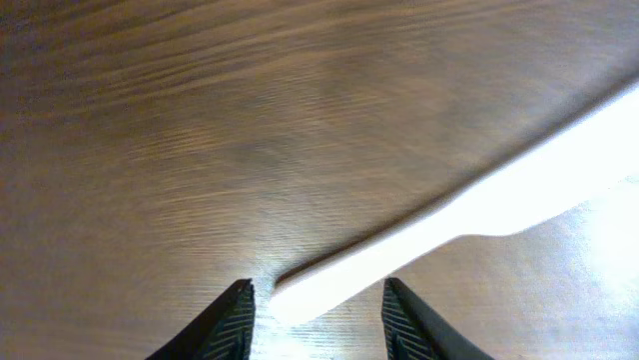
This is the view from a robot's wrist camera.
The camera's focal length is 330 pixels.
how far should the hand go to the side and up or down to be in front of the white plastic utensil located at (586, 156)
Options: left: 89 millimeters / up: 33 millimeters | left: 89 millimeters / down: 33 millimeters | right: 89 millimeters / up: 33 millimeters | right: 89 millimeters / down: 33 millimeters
right: 89 millimeters / up: 33 millimeters

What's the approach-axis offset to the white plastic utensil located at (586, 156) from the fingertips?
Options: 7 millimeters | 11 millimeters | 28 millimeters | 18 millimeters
28 millimeters

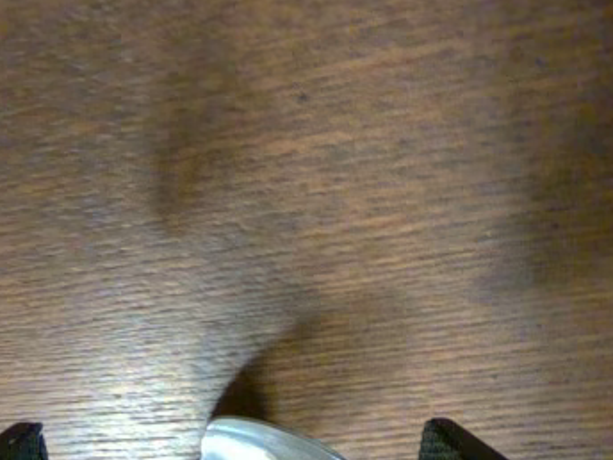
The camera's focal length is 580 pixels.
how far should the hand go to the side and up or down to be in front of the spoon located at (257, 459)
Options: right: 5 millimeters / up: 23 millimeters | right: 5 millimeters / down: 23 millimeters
right: 5 millimeters / down: 23 millimeters

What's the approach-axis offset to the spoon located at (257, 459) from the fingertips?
21 millimeters

